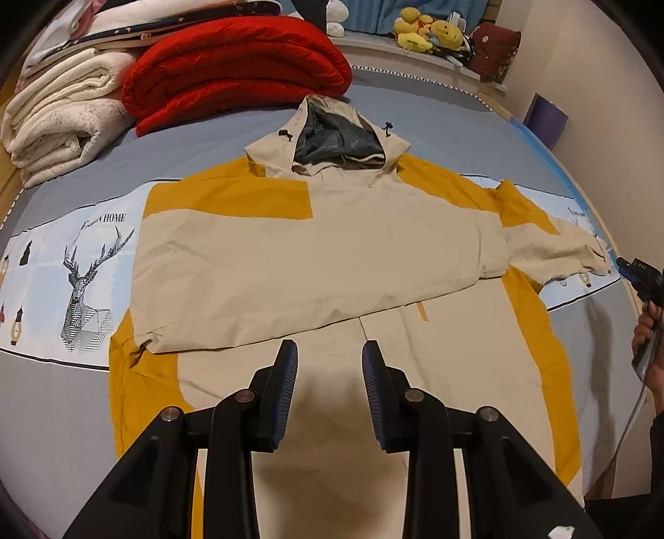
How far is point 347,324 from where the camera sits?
0.269 m

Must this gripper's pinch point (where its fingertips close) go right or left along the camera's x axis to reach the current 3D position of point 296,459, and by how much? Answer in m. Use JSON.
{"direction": "left", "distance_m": 0.031}

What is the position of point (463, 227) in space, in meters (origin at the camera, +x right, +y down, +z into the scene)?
(0.210, -0.084, 0.361)

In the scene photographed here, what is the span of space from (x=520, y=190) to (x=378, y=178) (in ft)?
1.358

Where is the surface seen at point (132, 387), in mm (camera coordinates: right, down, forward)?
(-218, 117, 201)

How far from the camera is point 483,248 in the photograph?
342mm

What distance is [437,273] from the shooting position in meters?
0.316

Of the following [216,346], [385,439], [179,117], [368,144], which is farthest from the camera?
[179,117]

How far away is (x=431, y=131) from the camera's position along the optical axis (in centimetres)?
54.8

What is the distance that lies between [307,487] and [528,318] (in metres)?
0.360

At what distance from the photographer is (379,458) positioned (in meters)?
0.197

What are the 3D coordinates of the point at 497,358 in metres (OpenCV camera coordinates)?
(0.207, 0.097, 0.259)

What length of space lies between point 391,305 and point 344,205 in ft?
0.513

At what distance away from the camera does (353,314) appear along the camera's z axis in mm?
274

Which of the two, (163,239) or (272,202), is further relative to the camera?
(272,202)

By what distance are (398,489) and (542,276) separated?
384 millimetres

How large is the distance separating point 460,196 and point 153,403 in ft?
1.793

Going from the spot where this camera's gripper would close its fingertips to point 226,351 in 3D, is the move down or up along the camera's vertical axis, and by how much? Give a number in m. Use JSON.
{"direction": "down", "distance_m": 0.037}

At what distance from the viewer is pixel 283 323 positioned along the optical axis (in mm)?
261

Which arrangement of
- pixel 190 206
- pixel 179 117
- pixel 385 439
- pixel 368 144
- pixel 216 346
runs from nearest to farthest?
pixel 385 439, pixel 216 346, pixel 190 206, pixel 368 144, pixel 179 117

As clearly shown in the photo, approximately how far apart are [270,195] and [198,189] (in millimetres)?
105

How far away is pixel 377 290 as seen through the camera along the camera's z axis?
29.2 cm

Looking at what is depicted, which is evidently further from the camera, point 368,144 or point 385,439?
point 368,144

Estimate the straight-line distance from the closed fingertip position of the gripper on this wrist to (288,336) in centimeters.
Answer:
13.4

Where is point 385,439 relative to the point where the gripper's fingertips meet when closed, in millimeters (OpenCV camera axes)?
(17, 14, -64)

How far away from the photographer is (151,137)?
441mm

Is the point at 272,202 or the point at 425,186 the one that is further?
the point at 425,186
